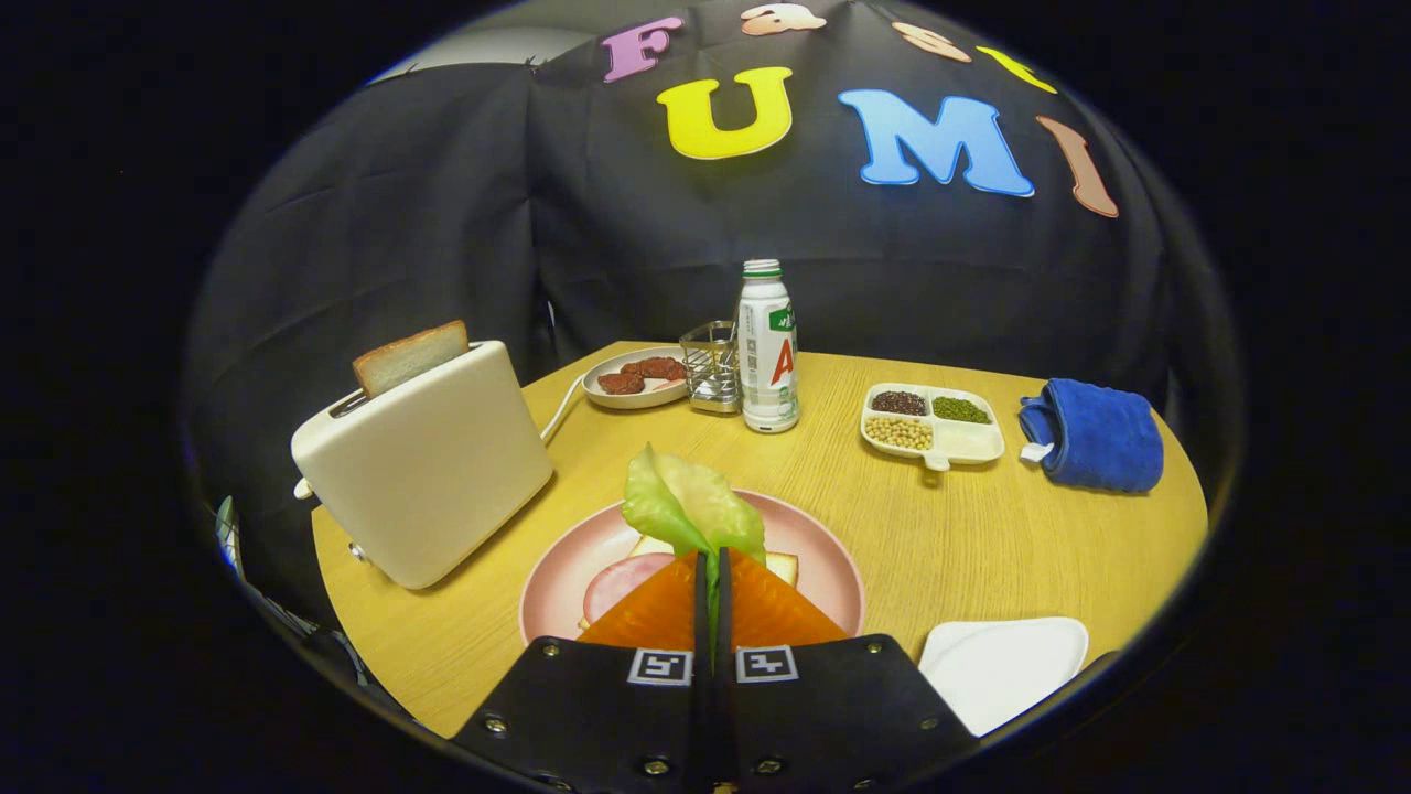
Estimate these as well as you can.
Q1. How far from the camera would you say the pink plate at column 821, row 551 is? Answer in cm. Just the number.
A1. 20.6

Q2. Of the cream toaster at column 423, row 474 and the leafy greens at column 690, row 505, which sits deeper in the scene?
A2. cream toaster

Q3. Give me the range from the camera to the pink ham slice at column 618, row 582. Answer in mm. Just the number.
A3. 196

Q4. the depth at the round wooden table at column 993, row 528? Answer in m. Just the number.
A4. 0.211

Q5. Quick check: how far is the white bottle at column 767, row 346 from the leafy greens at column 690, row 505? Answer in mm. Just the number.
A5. 230

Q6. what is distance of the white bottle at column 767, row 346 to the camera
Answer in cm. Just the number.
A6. 34.0

